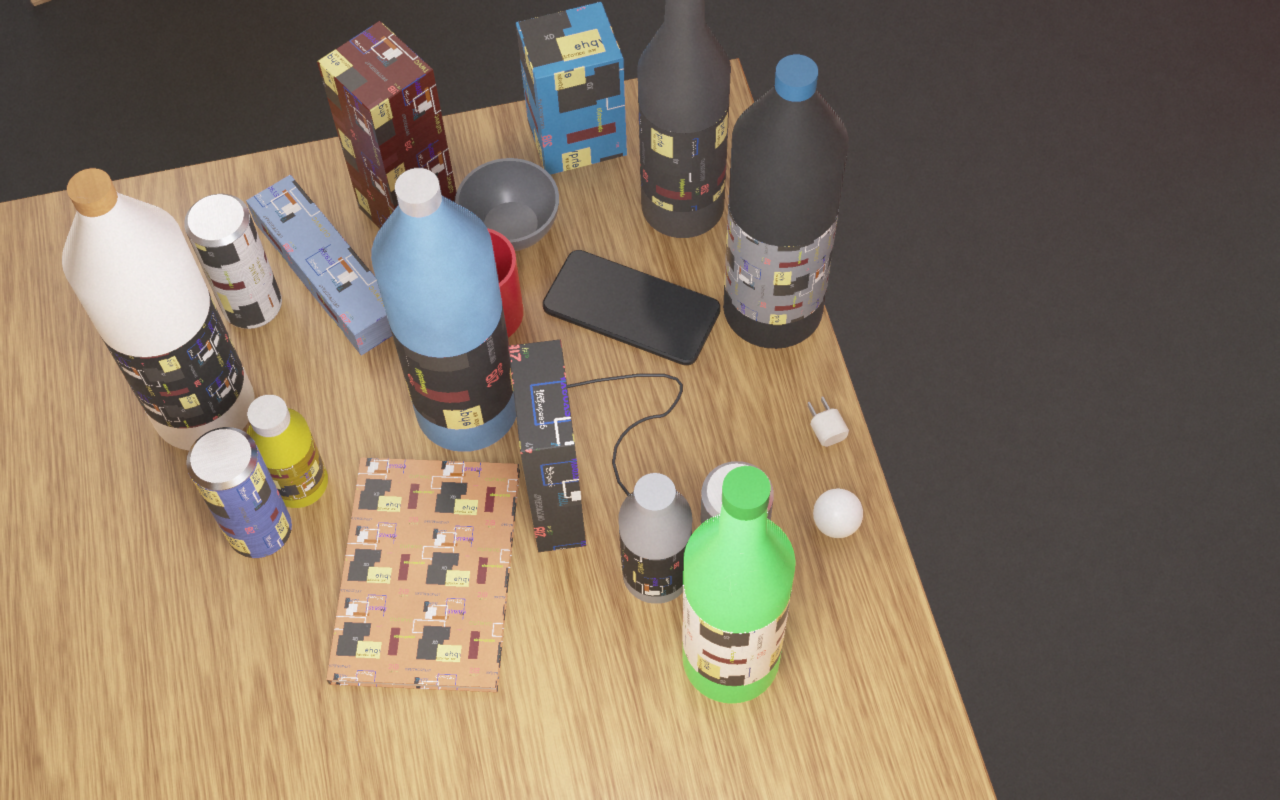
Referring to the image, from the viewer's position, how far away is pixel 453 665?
1258 millimetres

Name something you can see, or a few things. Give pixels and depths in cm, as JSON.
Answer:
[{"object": "plug", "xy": [828, 425], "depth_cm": 134.6}, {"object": "can", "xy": [233, 260], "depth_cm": 133.1}]

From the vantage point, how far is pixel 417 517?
132.0 centimetres

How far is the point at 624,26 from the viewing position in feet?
9.01

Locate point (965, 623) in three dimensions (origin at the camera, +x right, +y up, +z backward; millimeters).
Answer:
(443, -304, -2214)

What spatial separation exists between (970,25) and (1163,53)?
1.049 ft

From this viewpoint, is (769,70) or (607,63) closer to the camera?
(607,63)

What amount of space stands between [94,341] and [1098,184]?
1686 millimetres

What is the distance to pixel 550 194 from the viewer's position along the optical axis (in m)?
1.46

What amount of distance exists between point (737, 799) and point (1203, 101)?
1837mm

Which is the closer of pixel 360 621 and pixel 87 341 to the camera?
pixel 360 621

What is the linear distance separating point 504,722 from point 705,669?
16.6cm

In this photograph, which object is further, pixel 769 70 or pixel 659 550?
pixel 769 70

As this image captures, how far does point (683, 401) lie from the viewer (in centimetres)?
138.2

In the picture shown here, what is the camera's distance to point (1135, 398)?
2.38 metres

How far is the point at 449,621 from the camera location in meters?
1.28

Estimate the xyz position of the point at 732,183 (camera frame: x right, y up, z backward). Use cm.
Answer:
(7.1, 16.7, -125.3)

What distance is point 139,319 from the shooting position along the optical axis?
1188 mm
